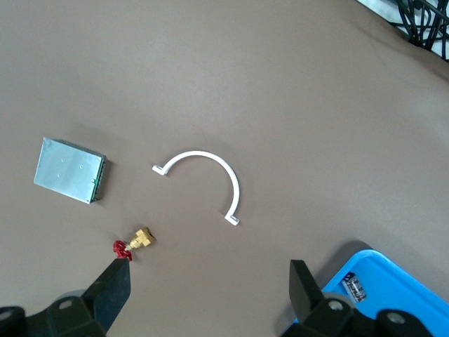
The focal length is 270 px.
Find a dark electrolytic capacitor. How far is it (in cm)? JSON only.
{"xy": [351, 283], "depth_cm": 50.1}
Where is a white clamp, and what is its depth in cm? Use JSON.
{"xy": [163, 171], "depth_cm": 53.4}
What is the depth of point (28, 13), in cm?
56.4
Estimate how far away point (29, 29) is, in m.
0.567
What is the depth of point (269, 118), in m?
0.524
